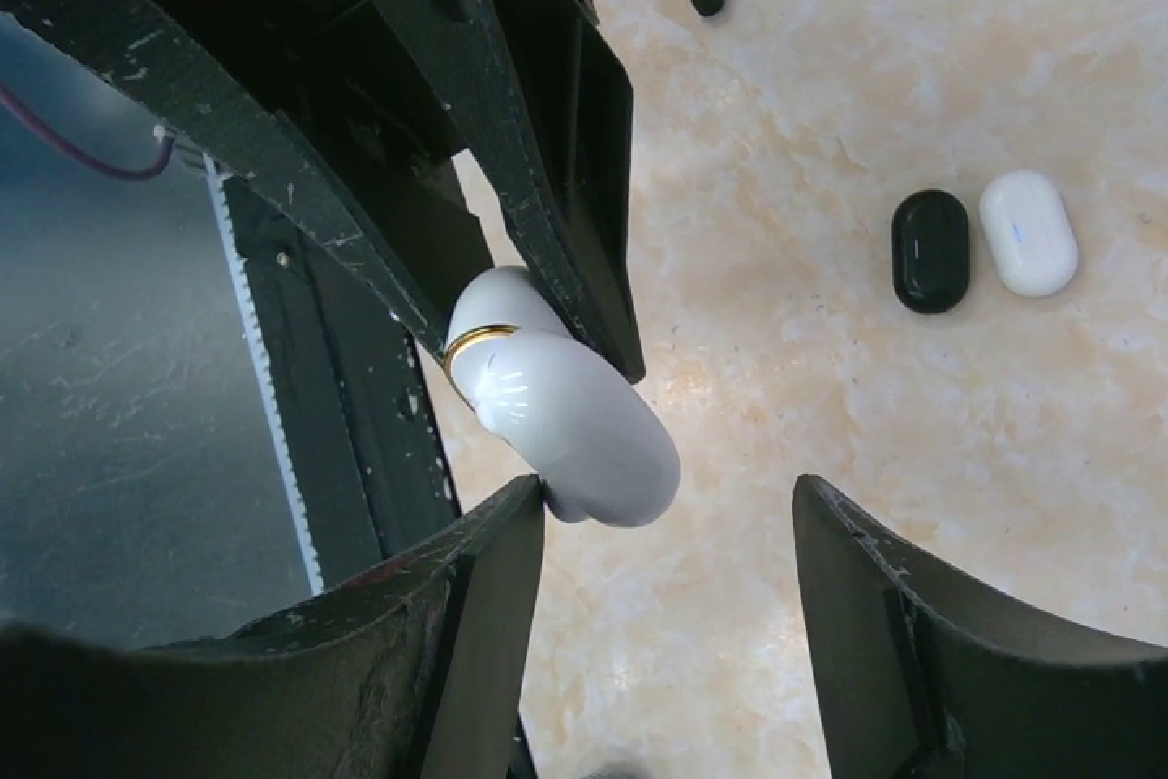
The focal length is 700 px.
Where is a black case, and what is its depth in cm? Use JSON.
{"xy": [930, 249], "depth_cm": 37.2}
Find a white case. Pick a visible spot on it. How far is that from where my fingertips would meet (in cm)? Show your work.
Where the fingertips would meet: at (669, 491), depth ≈ 14.9 cm
White case: at (1030, 232), depth ≈ 35.9 cm
Ahead = object depth − fingertip depth = 35.9 − 14.9 = 21.0 cm
Right of the fingertips ≈ 18.0 cm
Down from the fingertips ≈ -10.4 cm
Distance = √(ahead² + right² + down²) = √(21.0² + 18.0² + (-10.4)²) = 29.5 cm
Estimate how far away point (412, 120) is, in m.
0.16
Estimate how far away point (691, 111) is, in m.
0.43
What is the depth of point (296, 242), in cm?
50.1
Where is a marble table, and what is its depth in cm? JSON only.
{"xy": [1136, 455], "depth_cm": 36.7}
